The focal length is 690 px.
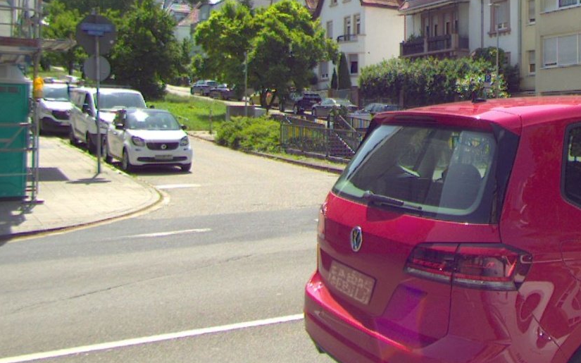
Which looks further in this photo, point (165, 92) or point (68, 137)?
point (165, 92)

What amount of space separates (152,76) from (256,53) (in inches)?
776

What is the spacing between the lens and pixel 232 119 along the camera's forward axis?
90.1ft

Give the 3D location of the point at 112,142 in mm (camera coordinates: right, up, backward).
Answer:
(-4574, 1025, -18956)

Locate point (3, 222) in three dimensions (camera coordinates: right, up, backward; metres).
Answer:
(-3.75, -0.48, -9.92)

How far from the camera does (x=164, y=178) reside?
15894 mm

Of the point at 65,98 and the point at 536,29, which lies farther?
the point at 536,29

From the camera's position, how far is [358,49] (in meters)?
57.6

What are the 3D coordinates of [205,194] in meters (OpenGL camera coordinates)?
(-1.51, -0.21, -13.04)

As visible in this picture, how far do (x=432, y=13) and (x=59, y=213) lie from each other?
42184 mm

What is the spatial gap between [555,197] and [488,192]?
0.29 m

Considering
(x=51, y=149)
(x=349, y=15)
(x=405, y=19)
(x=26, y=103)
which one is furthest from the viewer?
(x=349, y=15)

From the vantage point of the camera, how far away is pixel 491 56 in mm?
41088

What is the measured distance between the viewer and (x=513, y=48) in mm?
41260

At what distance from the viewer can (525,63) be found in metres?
40.6

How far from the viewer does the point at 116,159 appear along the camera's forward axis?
19923mm

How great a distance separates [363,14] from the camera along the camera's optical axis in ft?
188

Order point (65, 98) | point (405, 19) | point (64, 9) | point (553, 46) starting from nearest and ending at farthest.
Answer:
point (65, 98), point (553, 46), point (405, 19), point (64, 9)

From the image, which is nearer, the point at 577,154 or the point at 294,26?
the point at 577,154

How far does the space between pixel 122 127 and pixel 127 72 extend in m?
32.0

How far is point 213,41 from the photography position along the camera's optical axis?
38.6 metres

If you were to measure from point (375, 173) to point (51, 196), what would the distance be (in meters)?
9.92

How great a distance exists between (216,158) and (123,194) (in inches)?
319
